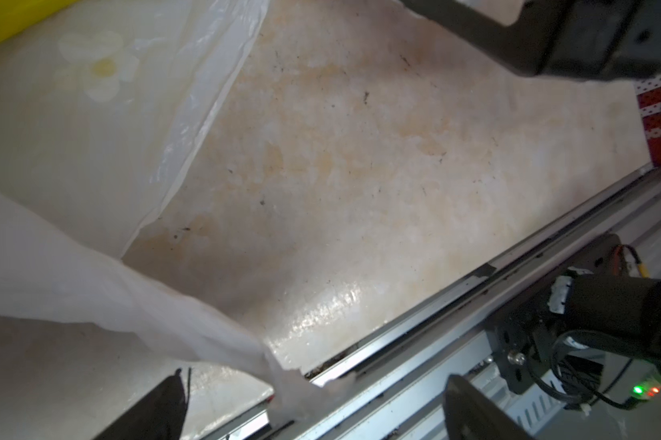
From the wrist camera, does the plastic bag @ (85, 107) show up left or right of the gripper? left
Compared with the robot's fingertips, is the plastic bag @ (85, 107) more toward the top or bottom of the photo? top
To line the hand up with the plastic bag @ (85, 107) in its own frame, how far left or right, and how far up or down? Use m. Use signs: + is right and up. [-0.128, 0.081]
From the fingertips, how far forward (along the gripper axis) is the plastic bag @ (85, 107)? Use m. 0.104
